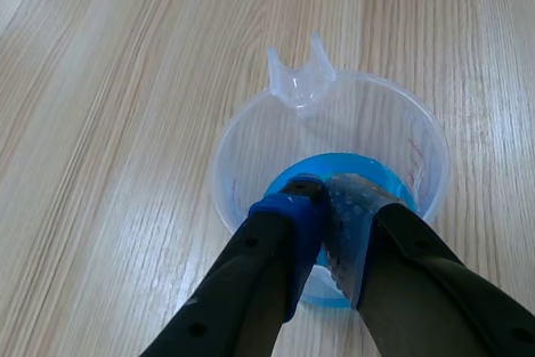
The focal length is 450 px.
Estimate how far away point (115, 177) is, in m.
0.298
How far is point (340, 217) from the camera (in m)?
0.116
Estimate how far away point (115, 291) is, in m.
0.256
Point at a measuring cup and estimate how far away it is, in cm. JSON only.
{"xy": [324, 120], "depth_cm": 20.4}
